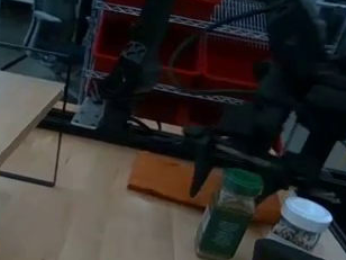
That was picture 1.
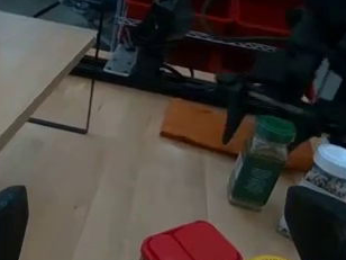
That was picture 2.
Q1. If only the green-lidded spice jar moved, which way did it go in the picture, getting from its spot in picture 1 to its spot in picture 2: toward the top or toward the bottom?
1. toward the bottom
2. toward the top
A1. 2. toward the top

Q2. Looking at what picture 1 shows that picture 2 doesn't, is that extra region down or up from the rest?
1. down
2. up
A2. 2. up

